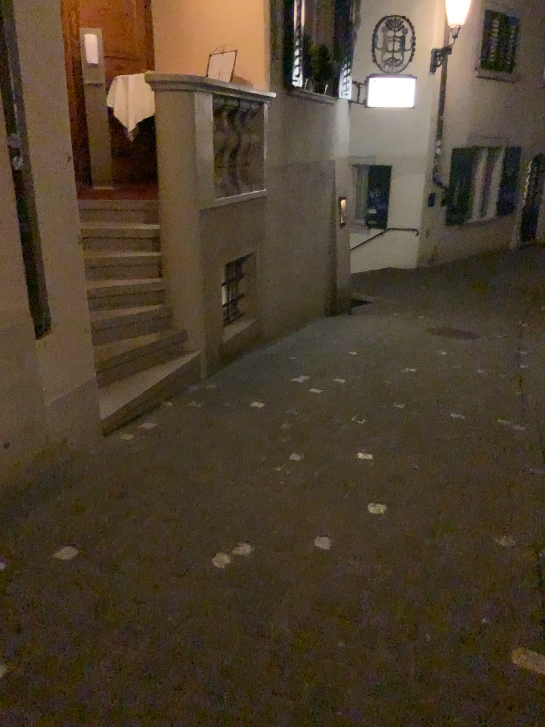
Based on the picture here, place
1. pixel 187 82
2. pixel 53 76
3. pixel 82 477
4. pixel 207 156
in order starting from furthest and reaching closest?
pixel 207 156
pixel 187 82
pixel 82 477
pixel 53 76

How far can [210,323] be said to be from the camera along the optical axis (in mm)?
4918

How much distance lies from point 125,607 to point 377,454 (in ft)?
6.61

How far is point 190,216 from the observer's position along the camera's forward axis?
4578 millimetres

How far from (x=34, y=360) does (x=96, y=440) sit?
30.7 inches

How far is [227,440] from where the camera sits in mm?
3785

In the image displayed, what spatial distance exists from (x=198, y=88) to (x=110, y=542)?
321 centimetres

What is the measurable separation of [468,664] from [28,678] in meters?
1.40

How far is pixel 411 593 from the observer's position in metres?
2.38

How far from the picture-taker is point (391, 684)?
6.19 feet

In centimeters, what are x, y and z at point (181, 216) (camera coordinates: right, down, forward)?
(-69, -107, 460)

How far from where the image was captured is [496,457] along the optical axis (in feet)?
12.7

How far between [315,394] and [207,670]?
3039 mm

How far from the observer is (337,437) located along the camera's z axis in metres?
3.96

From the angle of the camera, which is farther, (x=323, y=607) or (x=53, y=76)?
(x=53, y=76)

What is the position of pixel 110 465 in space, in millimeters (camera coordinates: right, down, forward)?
(-880, 603, 3283)

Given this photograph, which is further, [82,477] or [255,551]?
[82,477]

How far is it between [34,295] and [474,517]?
248 cm

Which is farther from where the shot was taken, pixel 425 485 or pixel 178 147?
pixel 178 147

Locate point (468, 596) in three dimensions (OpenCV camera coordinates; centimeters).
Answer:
(79, 96, 240)

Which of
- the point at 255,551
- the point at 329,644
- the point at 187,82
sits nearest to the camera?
the point at 329,644

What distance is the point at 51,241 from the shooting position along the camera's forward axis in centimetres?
301

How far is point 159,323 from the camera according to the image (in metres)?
4.76
